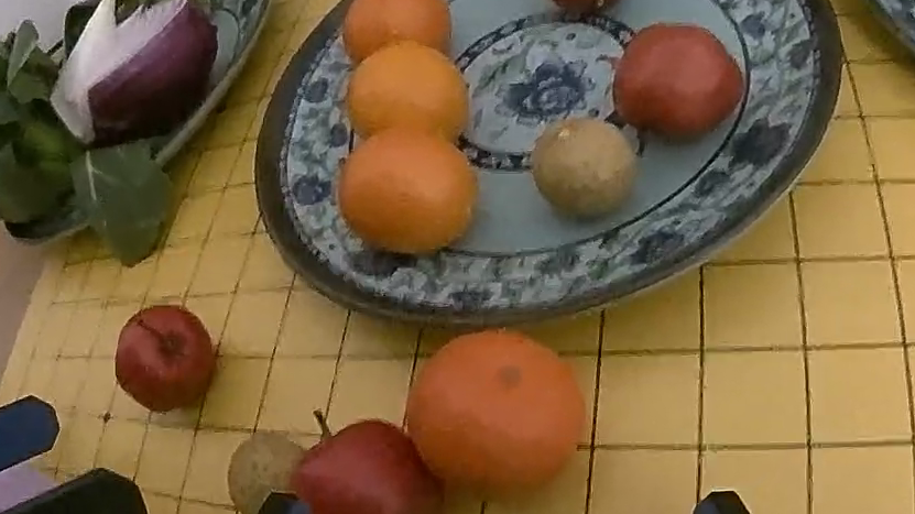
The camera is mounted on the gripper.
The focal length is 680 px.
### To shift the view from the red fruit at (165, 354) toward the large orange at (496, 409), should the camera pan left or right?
right

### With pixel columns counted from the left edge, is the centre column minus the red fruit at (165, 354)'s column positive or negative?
positive

